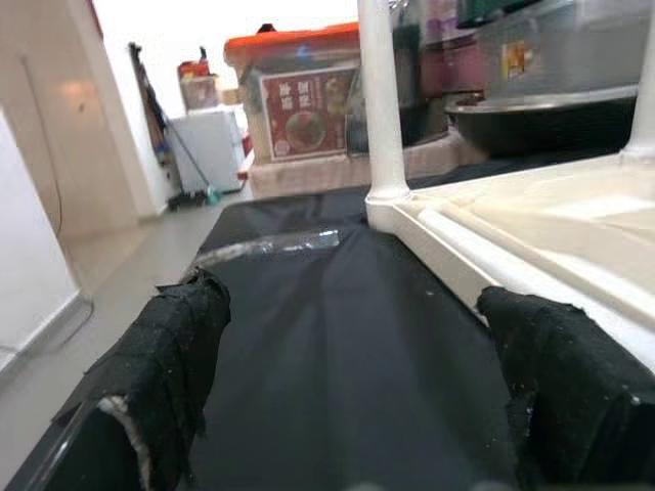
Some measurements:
The camera is separated from the spot at column 315, row 214 by 551 mm.
The range from the camera to the spot at column 556, row 49 is 612 mm.
Seen from the camera, the spot at column 344, row 387 lies at a depth of 233 mm.
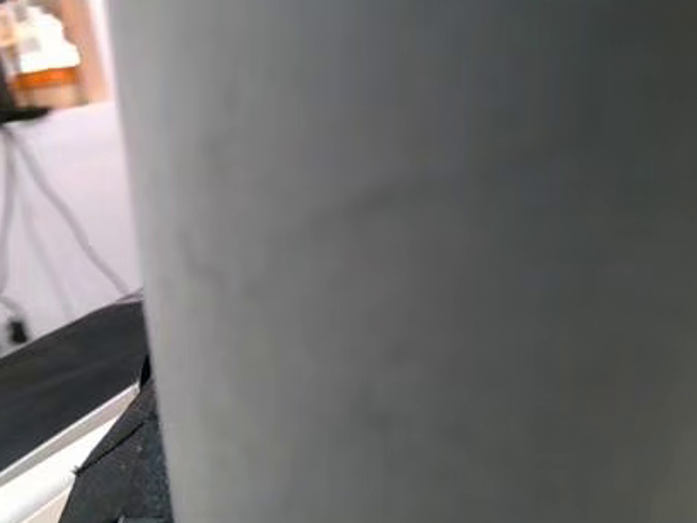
The camera is separated from the spot at column 227, row 94 by 45 mm.
The range from the camera to the spot at column 418, row 97 is 42 mm.
Seen from the camera, the spot at column 247, row 508 lies at a depth of 58 mm.
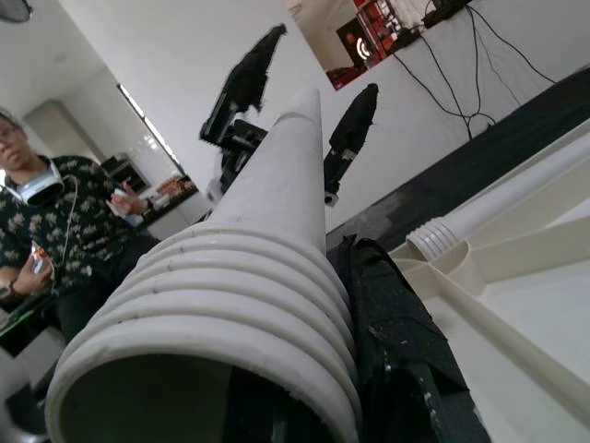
The camera is separated from the spot at column 142, row 263 by 76 mm.
The range from the camera to the spot at column 499, row 330 is 216 mm.
Seen from the camera, the spot at column 316, row 255 lies at a depth of 72 mm.
